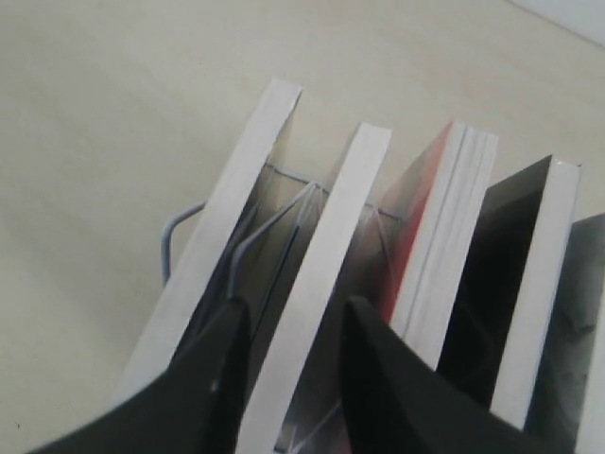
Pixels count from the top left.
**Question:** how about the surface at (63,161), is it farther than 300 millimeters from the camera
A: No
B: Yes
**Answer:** B

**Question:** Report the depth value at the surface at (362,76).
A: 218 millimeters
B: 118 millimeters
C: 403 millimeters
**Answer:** C

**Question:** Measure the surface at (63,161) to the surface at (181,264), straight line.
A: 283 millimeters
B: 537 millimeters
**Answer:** A

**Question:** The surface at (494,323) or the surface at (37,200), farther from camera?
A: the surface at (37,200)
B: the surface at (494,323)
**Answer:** A

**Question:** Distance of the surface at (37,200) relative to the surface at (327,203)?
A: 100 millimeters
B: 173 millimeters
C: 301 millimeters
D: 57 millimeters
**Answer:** C

